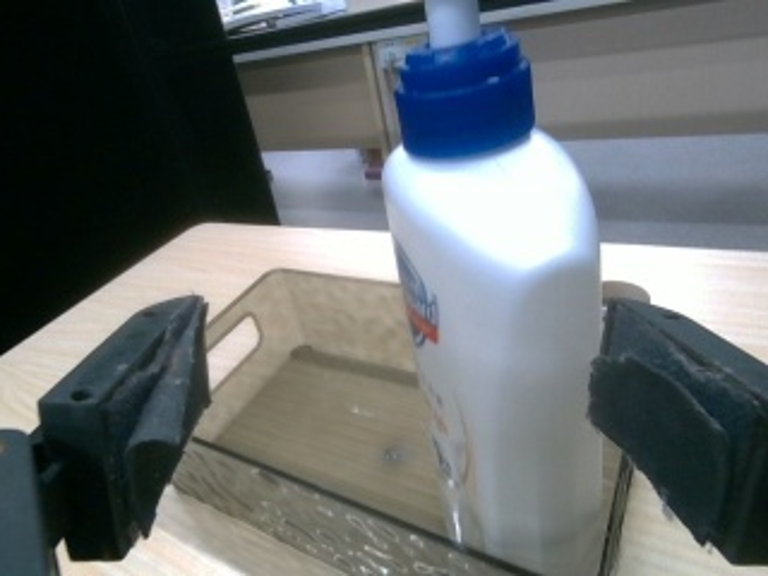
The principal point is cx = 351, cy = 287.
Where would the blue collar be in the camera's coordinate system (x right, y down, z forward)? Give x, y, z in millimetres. [28, -51, 125]
